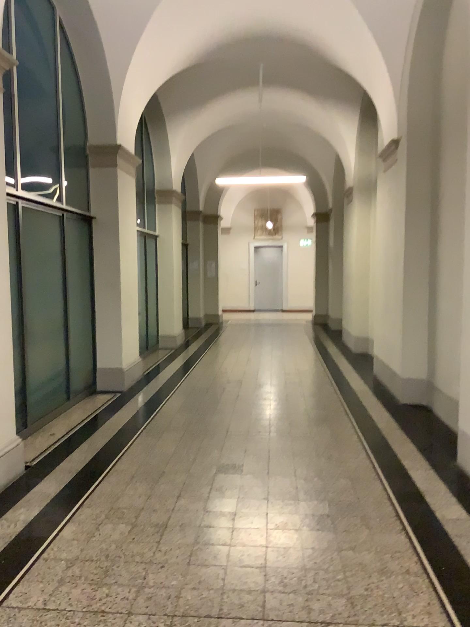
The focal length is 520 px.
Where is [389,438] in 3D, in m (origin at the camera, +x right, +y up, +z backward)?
(1.34, -1.13, -4.48)

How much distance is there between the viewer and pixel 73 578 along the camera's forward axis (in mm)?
2576

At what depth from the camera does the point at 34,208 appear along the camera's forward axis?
16.1ft

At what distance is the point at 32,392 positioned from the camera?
4.77 m

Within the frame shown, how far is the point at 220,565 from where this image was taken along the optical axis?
8.79ft

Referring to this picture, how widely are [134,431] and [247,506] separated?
1.86 m

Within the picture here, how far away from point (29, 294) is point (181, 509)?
8.36ft

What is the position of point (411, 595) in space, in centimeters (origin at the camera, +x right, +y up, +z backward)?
(83, -135, -243)

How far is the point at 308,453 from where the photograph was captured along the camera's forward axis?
425 centimetres

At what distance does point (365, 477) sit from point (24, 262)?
3.39 meters

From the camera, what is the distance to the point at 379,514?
126 inches

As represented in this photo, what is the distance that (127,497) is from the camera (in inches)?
136

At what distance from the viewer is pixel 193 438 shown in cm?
465

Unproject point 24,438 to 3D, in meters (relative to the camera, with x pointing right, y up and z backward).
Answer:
(-1.68, -1.05, -4.17)

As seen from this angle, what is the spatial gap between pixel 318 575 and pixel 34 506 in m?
1.84

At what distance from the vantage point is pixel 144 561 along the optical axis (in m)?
2.72

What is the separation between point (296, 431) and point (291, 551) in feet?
6.67
